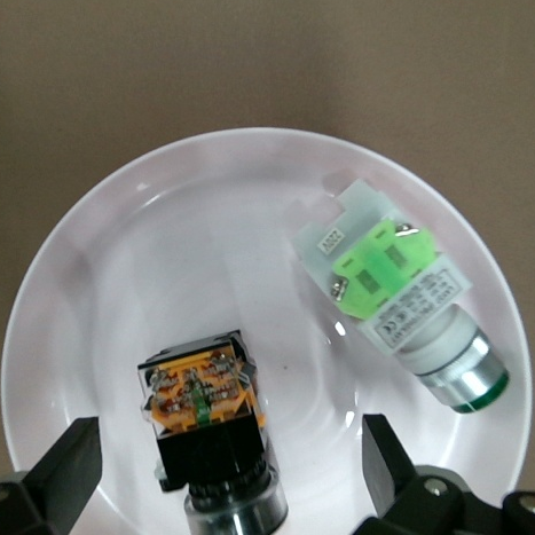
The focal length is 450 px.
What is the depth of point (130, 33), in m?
0.168
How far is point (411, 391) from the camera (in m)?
0.165
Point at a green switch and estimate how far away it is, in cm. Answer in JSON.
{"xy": [401, 298], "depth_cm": 13.9}
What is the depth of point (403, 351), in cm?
14.5
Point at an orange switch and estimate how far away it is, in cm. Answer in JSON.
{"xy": [203, 412], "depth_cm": 14.5}
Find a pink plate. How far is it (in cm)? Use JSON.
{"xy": [99, 238], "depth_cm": 16.3}
